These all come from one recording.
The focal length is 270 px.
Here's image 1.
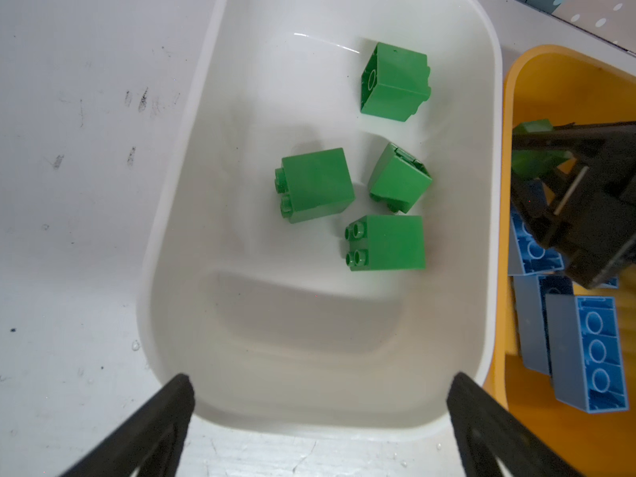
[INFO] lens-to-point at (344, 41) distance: 20.4 centimetres
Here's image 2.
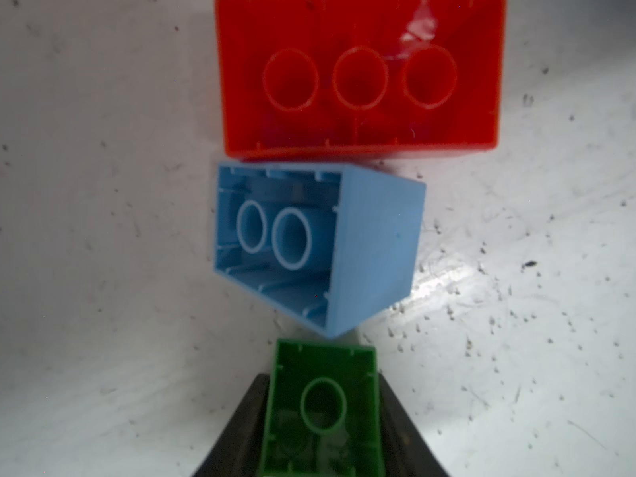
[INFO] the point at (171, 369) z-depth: 9.6 centimetres
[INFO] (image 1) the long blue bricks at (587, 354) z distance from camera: 16.7 centimetres
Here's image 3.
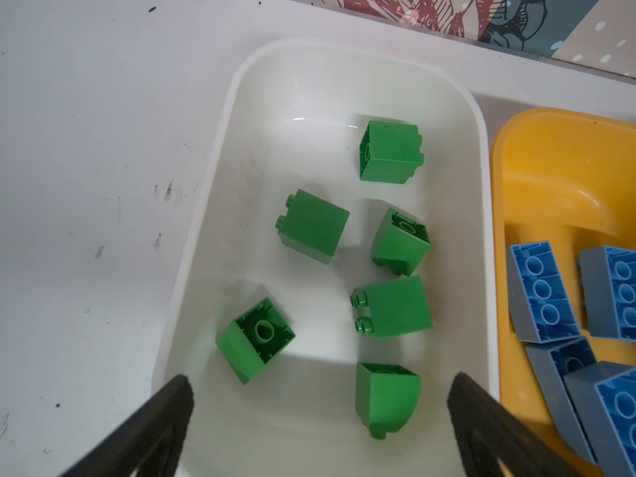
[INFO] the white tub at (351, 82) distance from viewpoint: 19.8 centimetres
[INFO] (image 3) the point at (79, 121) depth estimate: 21.8 centimetres
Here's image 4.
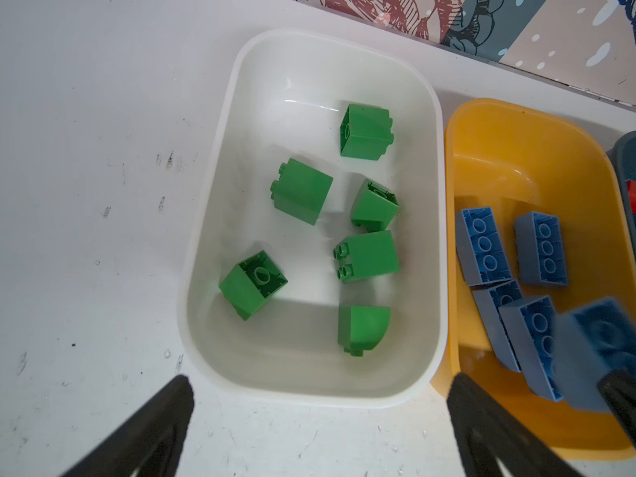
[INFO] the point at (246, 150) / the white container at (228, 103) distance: 5.5 centimetres
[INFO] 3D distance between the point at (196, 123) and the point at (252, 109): 5.5 centimetres
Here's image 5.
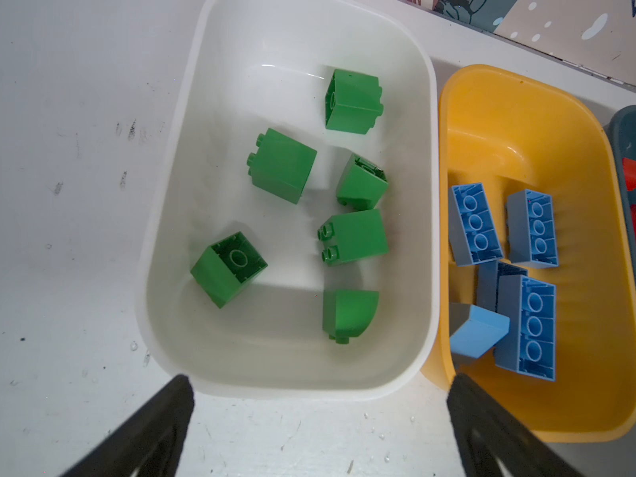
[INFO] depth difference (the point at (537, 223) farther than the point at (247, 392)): 11.7 centimetres
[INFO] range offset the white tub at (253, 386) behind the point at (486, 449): 5.3 centimetres
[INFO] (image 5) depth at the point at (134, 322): 18.1 centimetres
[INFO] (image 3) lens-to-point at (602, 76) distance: 28.2 centimetres
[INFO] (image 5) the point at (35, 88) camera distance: 19.4 centimetres
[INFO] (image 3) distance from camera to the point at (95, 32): 24.0 centimetres
